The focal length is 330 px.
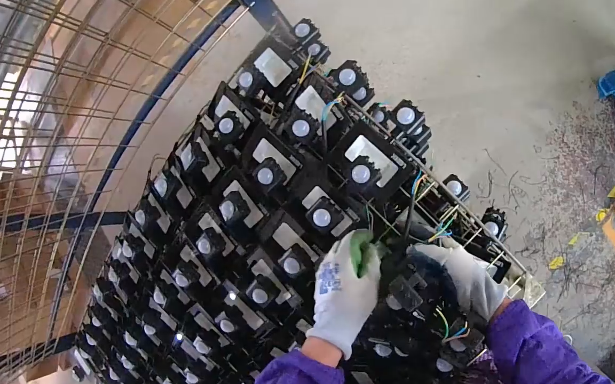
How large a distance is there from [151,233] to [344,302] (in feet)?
1.348

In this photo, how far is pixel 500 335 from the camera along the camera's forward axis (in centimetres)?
31.0

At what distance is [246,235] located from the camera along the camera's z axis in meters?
0.532

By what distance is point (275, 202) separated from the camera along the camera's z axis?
0.513 m

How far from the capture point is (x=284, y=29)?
1.779 feet

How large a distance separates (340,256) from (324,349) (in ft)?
0.363

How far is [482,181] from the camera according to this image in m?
1.093

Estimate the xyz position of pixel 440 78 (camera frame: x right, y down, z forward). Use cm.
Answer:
(50.5, -45.7, 117.0)

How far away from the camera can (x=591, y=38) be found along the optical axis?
1.000 m

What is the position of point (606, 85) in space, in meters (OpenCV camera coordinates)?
(1.188, -0.483, 0.880)

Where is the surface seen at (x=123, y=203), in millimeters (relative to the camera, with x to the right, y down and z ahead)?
(-1156, 48, 1814)

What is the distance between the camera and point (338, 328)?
1.099 feet

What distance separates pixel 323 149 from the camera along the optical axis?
498mm

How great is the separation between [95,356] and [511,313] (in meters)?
0.960

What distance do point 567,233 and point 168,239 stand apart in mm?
1322

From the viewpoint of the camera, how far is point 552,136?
3.294 ft

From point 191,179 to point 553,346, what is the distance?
23.57 inches
